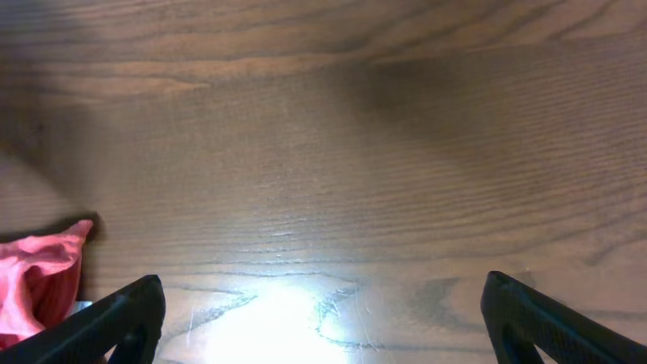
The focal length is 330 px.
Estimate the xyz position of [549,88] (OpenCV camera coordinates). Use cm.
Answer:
(18.2, -7.3, 25.9)

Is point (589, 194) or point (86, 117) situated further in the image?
point (86, 117)

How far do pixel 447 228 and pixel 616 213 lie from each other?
0.420 ft

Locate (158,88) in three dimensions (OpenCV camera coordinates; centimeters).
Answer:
(-14.2, -8.0, 28.5)

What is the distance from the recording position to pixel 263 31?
0.918ft

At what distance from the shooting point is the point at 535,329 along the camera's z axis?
73 mm

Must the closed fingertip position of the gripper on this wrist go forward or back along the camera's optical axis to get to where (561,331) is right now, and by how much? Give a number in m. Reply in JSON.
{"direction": "back", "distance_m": 0.029}

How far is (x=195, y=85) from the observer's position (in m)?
0.282

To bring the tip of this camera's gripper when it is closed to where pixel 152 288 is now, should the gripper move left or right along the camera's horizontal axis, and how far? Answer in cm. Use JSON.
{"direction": "left", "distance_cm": 4.6}

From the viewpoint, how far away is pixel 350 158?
0.269 meters

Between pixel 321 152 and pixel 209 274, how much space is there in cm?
13.9

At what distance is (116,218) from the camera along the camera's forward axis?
0.283m

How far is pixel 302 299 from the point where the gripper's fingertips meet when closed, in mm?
184

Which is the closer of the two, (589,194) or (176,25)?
(589,194)

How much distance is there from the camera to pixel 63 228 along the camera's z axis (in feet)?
0.941

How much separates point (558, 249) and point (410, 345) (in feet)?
0.451

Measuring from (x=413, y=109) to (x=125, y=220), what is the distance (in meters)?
0.262

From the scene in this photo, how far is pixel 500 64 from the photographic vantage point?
262 millimetres

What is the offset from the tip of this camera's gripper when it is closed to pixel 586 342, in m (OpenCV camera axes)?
(0.049, -0.005, -0.035)

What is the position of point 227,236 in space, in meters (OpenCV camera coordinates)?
(-0.077, 0.046, 0.274)

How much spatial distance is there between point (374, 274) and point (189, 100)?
21.4 cm

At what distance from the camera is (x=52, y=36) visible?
11.65 inches

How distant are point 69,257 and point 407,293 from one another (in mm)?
281

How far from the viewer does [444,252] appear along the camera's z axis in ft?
0.853

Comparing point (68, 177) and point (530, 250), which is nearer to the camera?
point (530, 250)
